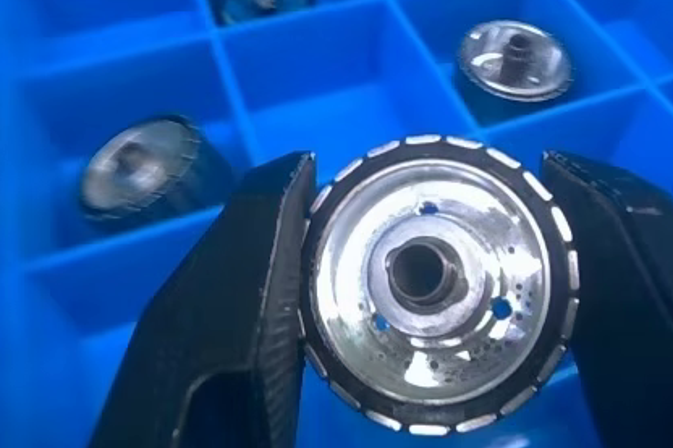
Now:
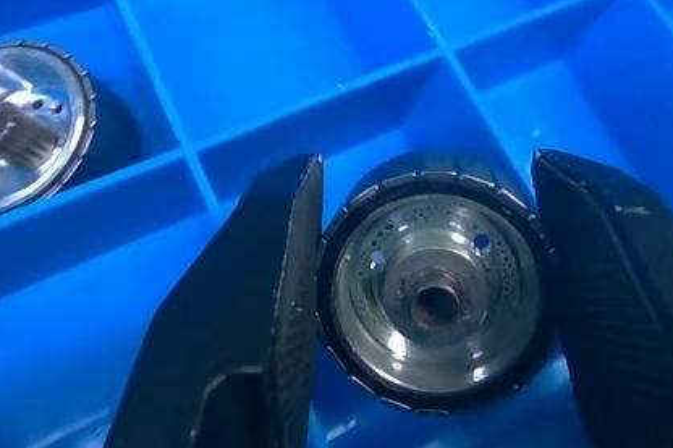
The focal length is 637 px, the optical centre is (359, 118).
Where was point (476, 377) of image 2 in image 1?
moved
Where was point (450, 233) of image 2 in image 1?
moved
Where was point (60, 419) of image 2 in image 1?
out of view
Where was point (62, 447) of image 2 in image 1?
out of view
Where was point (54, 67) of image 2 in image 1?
moved
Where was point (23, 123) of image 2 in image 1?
moved
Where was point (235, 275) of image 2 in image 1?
on the gripper
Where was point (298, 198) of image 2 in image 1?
on the gripper
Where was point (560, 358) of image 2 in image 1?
on the gripper
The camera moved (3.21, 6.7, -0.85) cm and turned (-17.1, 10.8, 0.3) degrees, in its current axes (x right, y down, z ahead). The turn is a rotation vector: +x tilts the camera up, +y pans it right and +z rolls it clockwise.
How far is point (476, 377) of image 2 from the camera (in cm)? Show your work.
In image 1: it moved, so can't triangulate
Estimated depth ≈ 8.3 cm
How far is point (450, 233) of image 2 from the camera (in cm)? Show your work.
In image 1: it moved, so can't triangulate
Estimated depth ≈ 8.8 cm
